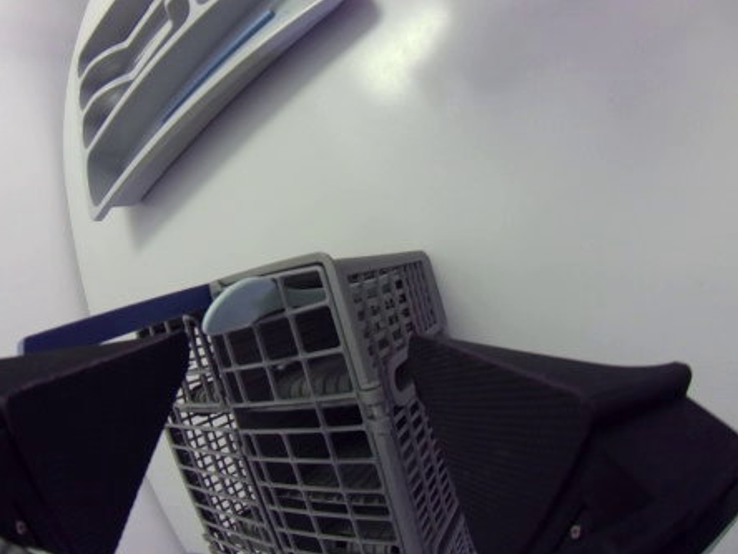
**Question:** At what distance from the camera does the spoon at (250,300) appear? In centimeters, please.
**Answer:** 13.1

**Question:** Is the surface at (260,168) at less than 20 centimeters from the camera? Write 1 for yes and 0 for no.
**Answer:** 0

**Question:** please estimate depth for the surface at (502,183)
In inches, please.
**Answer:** 8.3

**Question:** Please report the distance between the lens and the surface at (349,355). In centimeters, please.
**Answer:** 12.9

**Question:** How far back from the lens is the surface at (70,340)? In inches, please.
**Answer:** 3.8

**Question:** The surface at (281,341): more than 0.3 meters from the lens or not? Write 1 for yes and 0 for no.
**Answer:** 0

